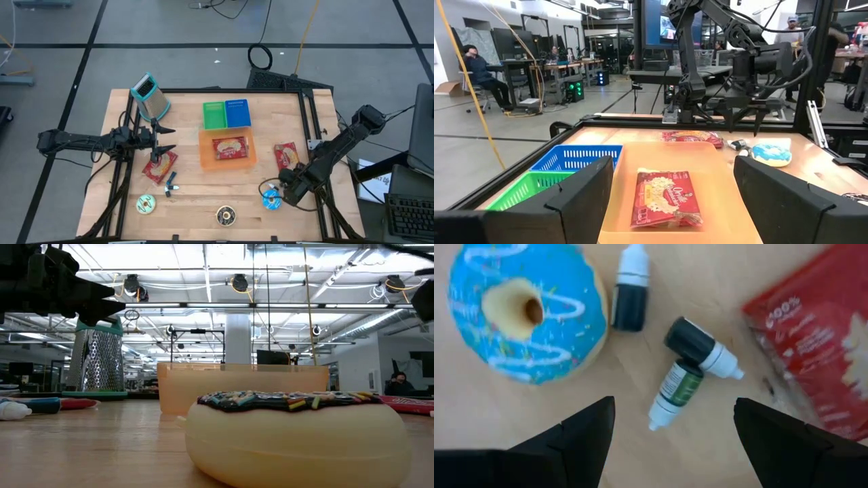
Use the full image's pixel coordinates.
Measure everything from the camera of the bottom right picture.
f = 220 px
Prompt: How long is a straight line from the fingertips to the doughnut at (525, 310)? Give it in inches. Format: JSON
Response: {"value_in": 3.7}

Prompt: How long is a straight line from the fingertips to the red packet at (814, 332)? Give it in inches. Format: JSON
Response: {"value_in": 3.0}

